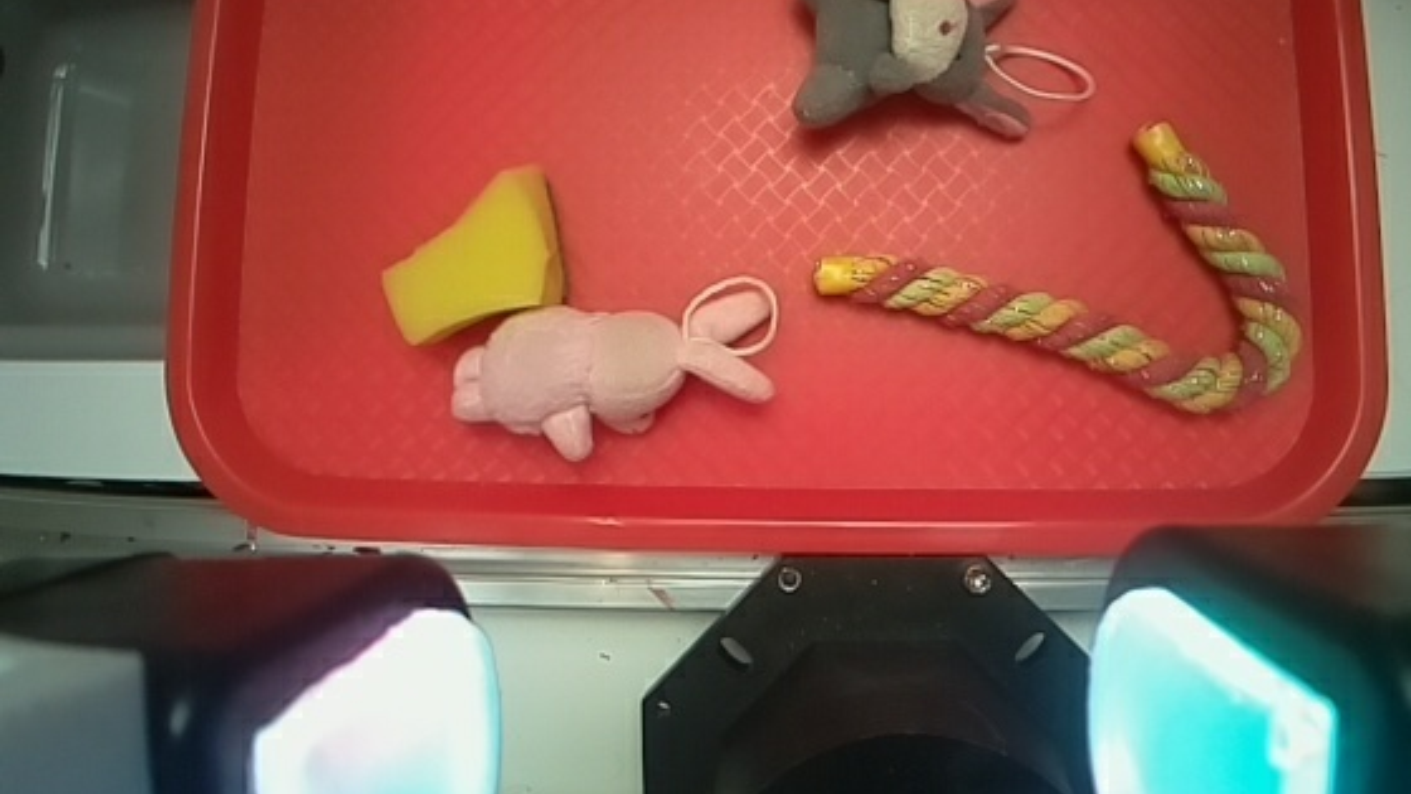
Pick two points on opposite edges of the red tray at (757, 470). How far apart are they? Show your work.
Physical size: about 42.0 cm
Edges: (189, 115), (1366, 125)
Size in the image = sqrt((1366 - 189)^2 + (125 - 115)^2) = 1177 px
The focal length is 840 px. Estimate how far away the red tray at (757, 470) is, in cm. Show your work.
Distance from the camera = focal length * physical size / size in the image = 840 * 42.0 / 1177 = 30.0 cm
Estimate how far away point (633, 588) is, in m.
0.286
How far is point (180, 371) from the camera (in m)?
0.286
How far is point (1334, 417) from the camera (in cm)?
27.0
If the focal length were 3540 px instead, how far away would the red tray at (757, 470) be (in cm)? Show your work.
Distance from the camera = focal length * physical size / size in the image = 3540 * 42.0 / 1177 = 126.3 cm
